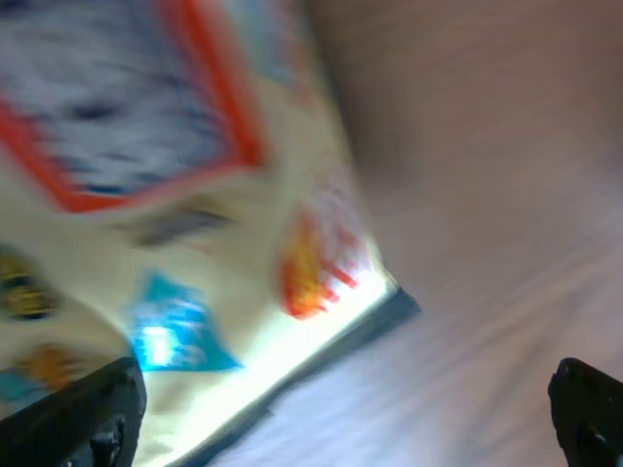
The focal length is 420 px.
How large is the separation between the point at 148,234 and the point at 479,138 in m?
0.118

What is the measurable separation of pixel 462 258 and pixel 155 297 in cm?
11.4

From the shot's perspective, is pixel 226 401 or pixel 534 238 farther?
pixel 534 238

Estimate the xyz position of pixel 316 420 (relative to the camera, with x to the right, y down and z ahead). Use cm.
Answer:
(0.2, 7.1, 16.0)

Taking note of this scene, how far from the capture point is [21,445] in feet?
0.223

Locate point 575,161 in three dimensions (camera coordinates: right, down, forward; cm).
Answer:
(11.5, -3.2, 17.5)

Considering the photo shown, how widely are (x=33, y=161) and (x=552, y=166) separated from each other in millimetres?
181

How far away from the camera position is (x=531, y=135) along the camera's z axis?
0.161 meters

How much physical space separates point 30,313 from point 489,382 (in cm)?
18.1

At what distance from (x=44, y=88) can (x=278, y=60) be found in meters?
0.058

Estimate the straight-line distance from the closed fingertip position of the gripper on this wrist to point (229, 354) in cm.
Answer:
5.5

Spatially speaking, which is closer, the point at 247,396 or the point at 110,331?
the point at 110,331

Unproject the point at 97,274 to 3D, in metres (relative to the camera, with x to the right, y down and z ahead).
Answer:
(-0.057, 0.011, 0.118)

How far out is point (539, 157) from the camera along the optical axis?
0.545 feet

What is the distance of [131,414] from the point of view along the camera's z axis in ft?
0.317

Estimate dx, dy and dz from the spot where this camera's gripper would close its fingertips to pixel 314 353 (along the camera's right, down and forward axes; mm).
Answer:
(-5, 9, 57)

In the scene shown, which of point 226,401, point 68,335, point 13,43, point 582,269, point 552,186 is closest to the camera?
point 13,43

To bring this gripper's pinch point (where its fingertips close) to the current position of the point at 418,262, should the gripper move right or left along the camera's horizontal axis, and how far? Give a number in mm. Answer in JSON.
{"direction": "right", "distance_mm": 35}

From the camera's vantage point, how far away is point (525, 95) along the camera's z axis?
0.155 metres

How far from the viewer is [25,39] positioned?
9.9cm

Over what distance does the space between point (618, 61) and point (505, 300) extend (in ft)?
0.371

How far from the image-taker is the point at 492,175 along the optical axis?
0.160 m

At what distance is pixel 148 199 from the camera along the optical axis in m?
0.117

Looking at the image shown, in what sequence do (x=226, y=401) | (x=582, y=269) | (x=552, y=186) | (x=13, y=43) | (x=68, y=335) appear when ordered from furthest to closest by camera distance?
(x=582, y=269)
(x=552, y=186)
(x=226, y=401)
(x=68, y=335)
(x=13, y=43)

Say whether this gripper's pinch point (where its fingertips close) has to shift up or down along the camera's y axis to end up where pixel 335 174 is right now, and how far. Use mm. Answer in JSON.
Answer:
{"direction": "up", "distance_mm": 53}

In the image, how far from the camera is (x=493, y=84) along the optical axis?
0.149 m

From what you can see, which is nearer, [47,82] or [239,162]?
[47,82]
